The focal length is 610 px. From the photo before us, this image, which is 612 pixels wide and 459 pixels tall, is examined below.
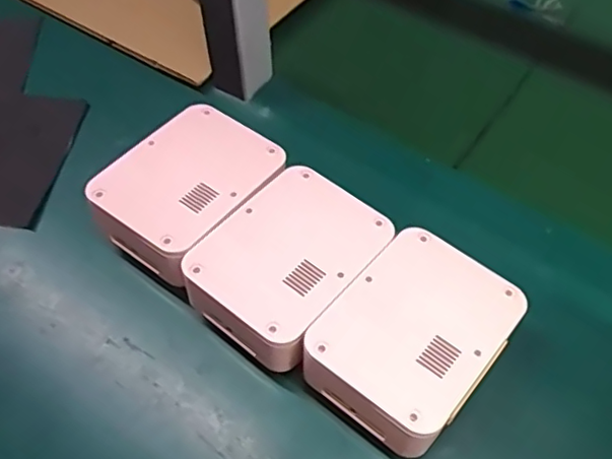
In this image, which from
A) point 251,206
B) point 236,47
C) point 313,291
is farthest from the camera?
point 236,47

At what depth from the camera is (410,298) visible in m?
0.390

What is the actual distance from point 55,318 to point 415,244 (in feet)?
0.883

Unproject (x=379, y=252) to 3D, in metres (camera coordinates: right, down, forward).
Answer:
(0.049, 0.016, 0.411)

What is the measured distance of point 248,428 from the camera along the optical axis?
0.405 metres

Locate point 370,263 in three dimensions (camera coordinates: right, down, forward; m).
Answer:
(0.043, 0.023, 0.406)

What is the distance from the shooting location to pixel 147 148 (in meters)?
0.465

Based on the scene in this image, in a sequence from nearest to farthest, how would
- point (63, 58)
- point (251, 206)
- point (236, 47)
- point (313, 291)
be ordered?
point (313, 291) → point (251, 206) → point (236, 47) → point (63, 58)

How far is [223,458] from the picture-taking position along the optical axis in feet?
1.296

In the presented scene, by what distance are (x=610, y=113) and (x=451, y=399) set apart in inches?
14.87

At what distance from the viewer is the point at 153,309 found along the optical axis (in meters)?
0.450

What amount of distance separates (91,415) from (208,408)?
0.263 ft

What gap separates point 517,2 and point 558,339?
15.59 inches

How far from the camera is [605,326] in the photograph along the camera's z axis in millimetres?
439

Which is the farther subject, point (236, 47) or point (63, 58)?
point (63, 58)

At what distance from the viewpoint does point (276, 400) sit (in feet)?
1.358

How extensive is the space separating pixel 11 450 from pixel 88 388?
6.3 cm

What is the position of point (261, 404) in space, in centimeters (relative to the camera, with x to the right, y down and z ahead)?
(-3.0, 12.0, 41.1)

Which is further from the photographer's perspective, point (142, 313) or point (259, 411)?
point (142, 313)

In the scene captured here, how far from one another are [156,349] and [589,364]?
307 mm

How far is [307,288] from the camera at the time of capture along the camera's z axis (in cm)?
39.6

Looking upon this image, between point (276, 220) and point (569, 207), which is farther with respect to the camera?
point (569, 207)

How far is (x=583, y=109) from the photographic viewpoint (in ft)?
1.921
